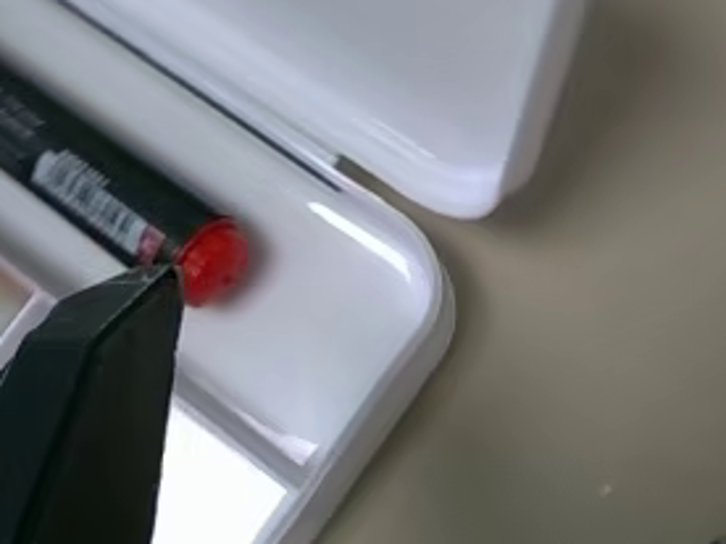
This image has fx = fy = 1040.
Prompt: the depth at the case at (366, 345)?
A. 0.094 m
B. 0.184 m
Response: B

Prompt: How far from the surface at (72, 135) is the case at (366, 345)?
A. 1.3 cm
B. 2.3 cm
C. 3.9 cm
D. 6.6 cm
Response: D

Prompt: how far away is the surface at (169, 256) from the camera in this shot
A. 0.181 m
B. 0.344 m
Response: A

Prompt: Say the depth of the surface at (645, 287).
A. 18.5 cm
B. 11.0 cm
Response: A

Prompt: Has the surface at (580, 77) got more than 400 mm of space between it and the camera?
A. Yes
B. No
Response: B

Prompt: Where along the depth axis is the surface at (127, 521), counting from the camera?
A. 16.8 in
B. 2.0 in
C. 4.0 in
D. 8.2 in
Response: C

